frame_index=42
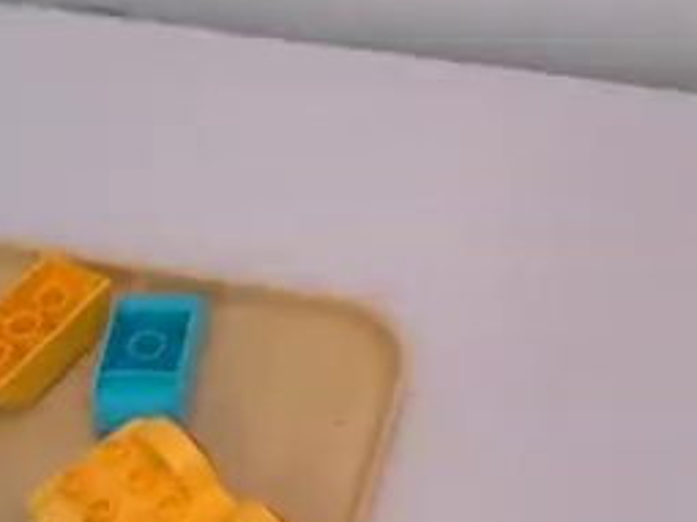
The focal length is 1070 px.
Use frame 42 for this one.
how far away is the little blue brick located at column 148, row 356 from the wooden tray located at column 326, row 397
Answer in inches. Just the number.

2.7

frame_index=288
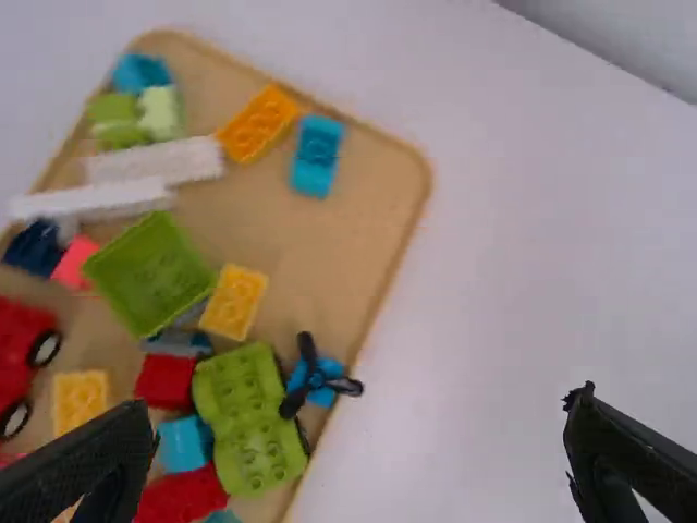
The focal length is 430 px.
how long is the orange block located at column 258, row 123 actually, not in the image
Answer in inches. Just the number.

2.6

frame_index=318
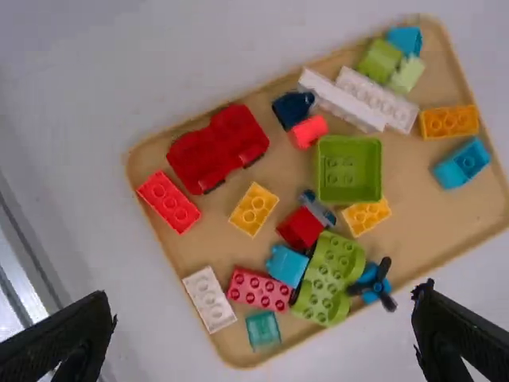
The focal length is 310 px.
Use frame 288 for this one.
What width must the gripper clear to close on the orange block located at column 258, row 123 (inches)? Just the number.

1.4

